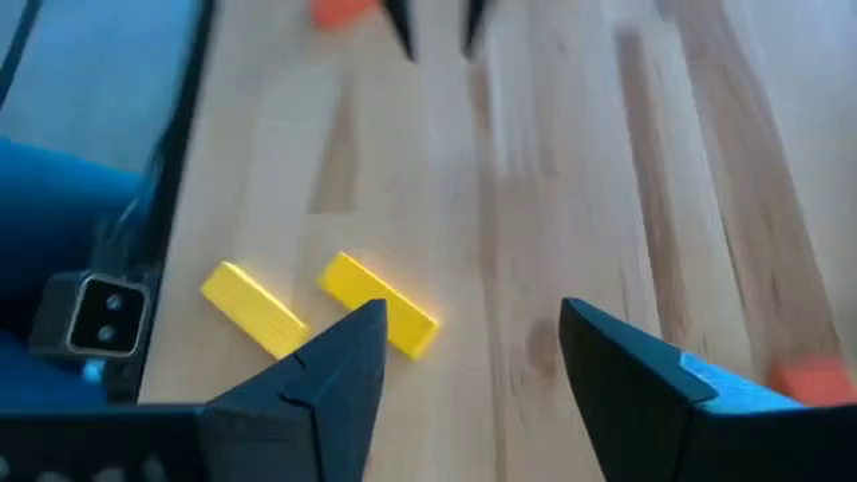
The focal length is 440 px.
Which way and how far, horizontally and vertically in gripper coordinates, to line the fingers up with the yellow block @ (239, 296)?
Left: 13.1 centimeters; down: 6.7 centimeters.
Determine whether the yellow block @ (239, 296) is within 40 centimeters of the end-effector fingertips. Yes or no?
Yes.
